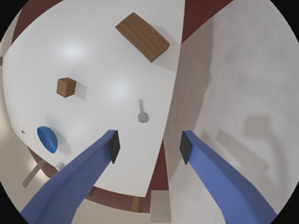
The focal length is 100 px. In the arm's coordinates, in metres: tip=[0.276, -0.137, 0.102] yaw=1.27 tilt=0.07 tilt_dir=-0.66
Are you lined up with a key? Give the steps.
Key: at (142, 113)
Going straight down, the gripper lands at: (151, 107)
Error right in the image ≈ -0.018 m
Error up in the image ≈ -0.012 m
Image right, in the arm's axes = (cos(yaw), sin(yaw)) = (cos(1.27), sin(1.27)) = (0.296, 0.955)
Image up, in the arm's axes = (-sin(yaw), cos(yaw)) = (-0.955, 0.296)
Move = error right × image right + error up × image up = -0.018 × (0.296, 0.955) + (-0.012) × (-0.955, 0.296) = (0.006, -0.021) m
Target = tip + move = (0.276, -0.137) + (0.006, -0.021) = (0.282, -0.158) m
Distance to move = √(0.006² + (-0.021)²) = 0.022 m
Lined up (within 0.02 m)? 0.022 ≥ 0.02, so no
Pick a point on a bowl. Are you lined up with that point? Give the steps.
Bowl: at (46, 140)
Going straight down, the gripper lands at: (151, 107)
Error right in the image ≈ -0.405 m
Error up in the image ≈ -0.127 m
Image right, in the arm's axes = (cos(yaw), sin(yaw)) = (cos(1.27), sin(1.27)) = (0.296, 0.955)
Image up, in the arm's axes = (-sin(yaw), cos(yaw)) = (-0.955, 0.296)
Move = error right × image right + error up × image up = -0.405 × (0.296, 0.955) + (-0.127) × (-0.955, 0.296) = (0.001, -0.424) m
Target = tip + move = (0.276, -0.137) + (0.001, -0.424) = (0.277, -0.561) m
Distance to move = √(0.001² + (-0.424)²) = 0.424 m
Lined up (within 0.02 m)? 0.424 ≥ 0.02, so no
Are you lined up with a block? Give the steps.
Block: at (143, 37)
Going straight down, the gripper lands at: (151, 107)
Error right in the image ≈ -0.012 m
Error up in the image ≈ 0.124 m
Image right, in the arm's axes = (cos(yaw), sin(yaw)) = (cos(1.27), sin(1.27)) = (0.296, 0.955)
Image up, in the arm's axes = (-sin(yaw), cos(yaw)) = (-0.955, 0.296)
Move = error right × image right + error up × image up = -0.012 × (0.296, 0.955) + 0.124 × (-0.955, 0.296) = (-0.122, 0.025) m
Target = tip + move = (0.276, -0.137) + (-0.122, 0.025) = (0.154, -0.112) m
Distance to move = √((-0.122)² + 0.025²) = 0.125 m
Lined up (within 0.02 m)? 0.125 ≥ 0.02, so no
